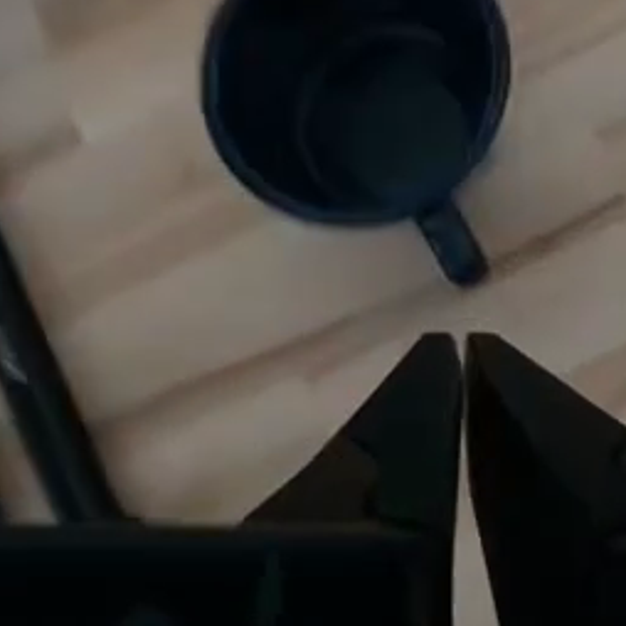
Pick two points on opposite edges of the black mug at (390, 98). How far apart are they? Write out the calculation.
Real size ≈ 10.0 cm
Edges: (201, 74), (504, 113)
Size in the image = √((504 - 201)² + (113 - 74)²) = 305 px
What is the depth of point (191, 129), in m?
0.361
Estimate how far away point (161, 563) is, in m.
0.035
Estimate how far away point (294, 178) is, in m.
0.306
